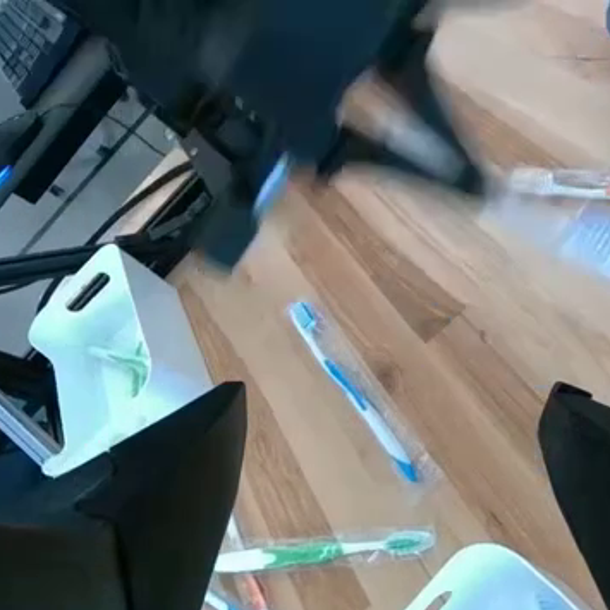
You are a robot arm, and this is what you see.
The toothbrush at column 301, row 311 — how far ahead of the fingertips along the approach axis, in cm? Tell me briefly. 35.2 cm forward.
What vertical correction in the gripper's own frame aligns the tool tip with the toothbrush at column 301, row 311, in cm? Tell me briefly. It's 11.2 cm down in the gripper's frame.
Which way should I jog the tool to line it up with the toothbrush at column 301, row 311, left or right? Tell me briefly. Left for the toothbrush at column 301, row 311.
